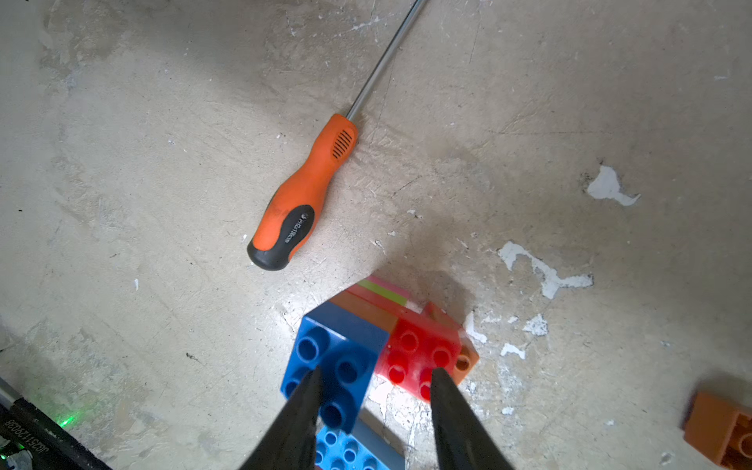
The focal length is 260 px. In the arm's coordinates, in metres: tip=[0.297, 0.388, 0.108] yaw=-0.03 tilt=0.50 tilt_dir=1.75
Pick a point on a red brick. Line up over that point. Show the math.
Red brick: pixel (420, 353)
Spot straight below the gripper: (376, 384)
Offset right in the picture ~ 0.017 m
Offset up in the picture ~ -0.002 m
Picture right, in the arm's axes = (cos(yaw), sin(yaw)) = (cos(-0.03), sin(-0.03)) = (1.000, -0.030)
Picture up, in the arm's axes = (-sin(yaw), cos(yaw)) = (0.030, 1.000)
Move = offset right * picture right + offset up * picture up = 0.017 * (1.000, -0.030) + (-0.002) * (0.030, 1.000) = (0.017, -0.003) m
Goal = tip + move = (0.297, 0.388) + (0.017, -0.003) = (0.314, 0.385) m
Length of the move = sqrt(0.017**2 + (-0.003)**2) = 0.017 m
Lined up before the move (within 0.02 m)? 0.017 < 0.02, so yes
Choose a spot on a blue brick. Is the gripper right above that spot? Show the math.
Blue brick: pixel (337, 353)
Spot straight below the gripper: (376, 384)
Offset right in the picture ~ -0.014 m
Offset up in the picture ~ 0.011 m
Picture right, in the arm's axes = (cos(yaw), sin(yaw)) = (cos(-0.03), sin(-0.03)) = (1.000, -0.030)
Picture up, in the arm's axes = (-sin(yaw), cos(yaw)) = (0.030, 1.000)
Move = offset right * picture right + offset up * picture up = -0.014 * (1.000, -0.030) + 0.011 * (0.030, 1.000) = (-0.014, 0.011) m
Goal = tip + move = (0.297, 0.388) + (-0.014, 0.011) = (0.283, 0.399) m
Length of the move = sqrt((-0.014)**2 + 0.011**2) = 0.018 m
Lined up (within 0.02 m)? 0.018 < 0.02, so yes
